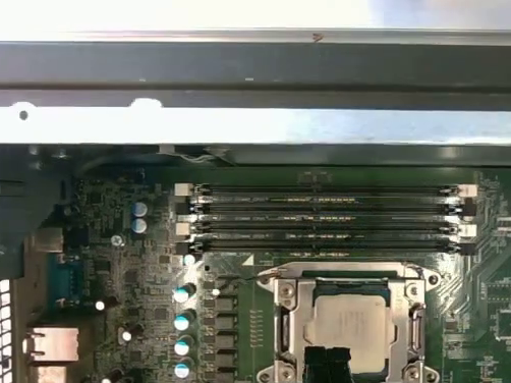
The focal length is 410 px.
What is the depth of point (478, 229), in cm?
22.6
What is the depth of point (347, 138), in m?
0.076
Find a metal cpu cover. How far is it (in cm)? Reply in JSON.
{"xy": [380, 326], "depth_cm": 21.9}
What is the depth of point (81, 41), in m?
0.074
